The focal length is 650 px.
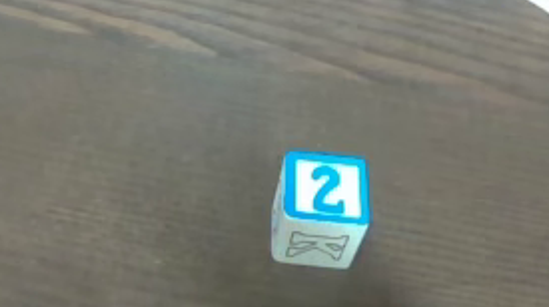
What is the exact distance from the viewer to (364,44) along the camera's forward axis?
329mm

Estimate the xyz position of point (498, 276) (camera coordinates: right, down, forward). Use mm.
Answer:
(85, 47, 252)

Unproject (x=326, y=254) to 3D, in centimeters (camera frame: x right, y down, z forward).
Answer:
(1.8, 3.7, 23.5)

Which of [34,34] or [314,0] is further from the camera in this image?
[314,0]

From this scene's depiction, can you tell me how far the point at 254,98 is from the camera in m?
0.29

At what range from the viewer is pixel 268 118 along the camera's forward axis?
0.29 metres

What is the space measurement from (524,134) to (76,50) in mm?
209

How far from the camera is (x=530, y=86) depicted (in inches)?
12.82

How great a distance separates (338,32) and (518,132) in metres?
0.10

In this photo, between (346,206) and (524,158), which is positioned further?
(524,158)

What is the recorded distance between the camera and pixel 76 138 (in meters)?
0.27

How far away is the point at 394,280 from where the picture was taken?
245 mm

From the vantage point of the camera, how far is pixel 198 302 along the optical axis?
0.745 ft

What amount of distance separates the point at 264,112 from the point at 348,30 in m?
0.07

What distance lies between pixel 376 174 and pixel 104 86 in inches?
4.91

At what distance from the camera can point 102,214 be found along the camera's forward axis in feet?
0.80

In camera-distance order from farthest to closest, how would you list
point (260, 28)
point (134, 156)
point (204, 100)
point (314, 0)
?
point (314, 0)
point (260, 28)
point (204, 100)
point (134, 156)

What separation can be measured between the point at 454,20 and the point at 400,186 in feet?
0.40

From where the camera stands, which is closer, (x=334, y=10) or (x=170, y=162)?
(x=170, y=162)

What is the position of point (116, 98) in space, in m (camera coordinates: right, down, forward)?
(-0.070, -0.024, 0.283)

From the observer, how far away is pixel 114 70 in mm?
293

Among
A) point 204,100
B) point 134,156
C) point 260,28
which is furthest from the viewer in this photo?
point 260,28

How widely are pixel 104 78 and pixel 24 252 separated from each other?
0.09 meters
